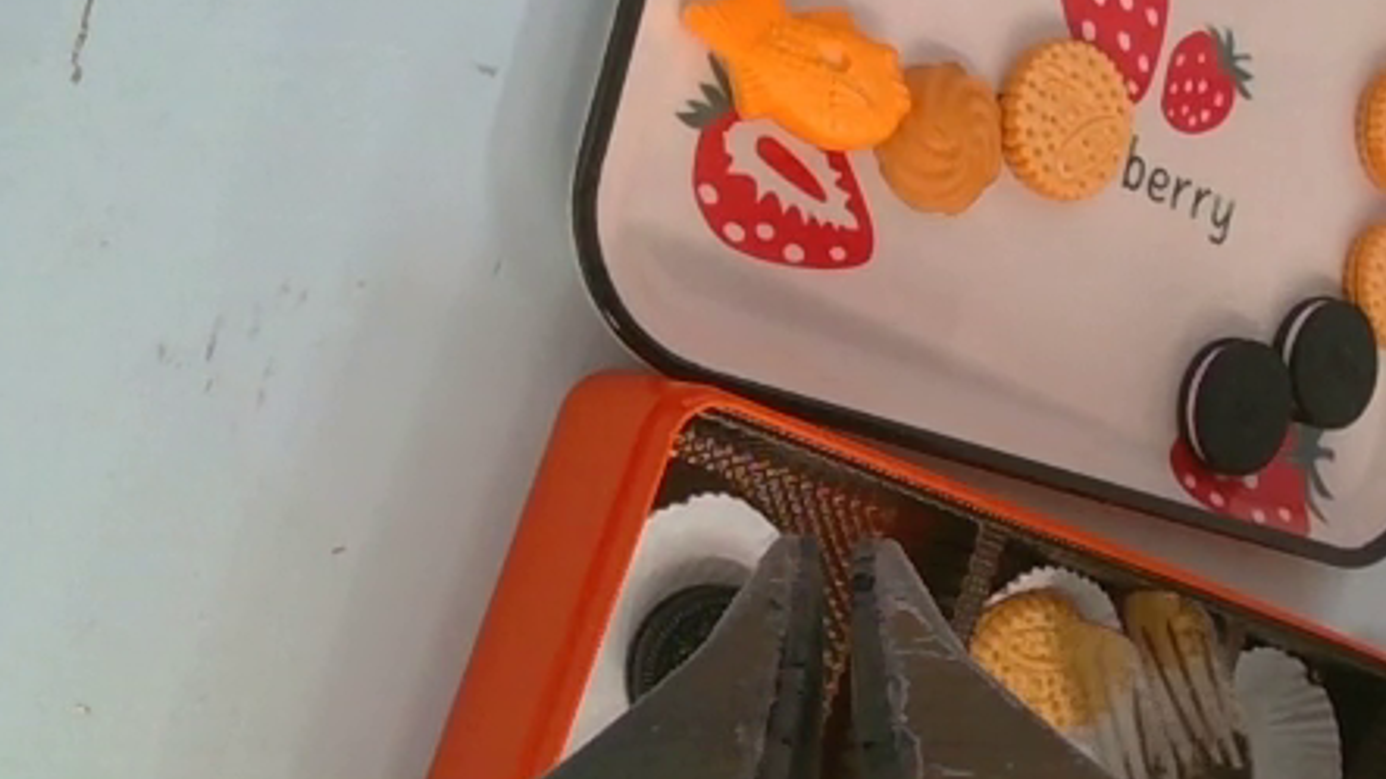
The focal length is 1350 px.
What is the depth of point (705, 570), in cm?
35.0
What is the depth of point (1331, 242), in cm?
48.1
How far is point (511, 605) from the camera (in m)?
0.32
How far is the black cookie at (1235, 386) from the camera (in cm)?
45.3
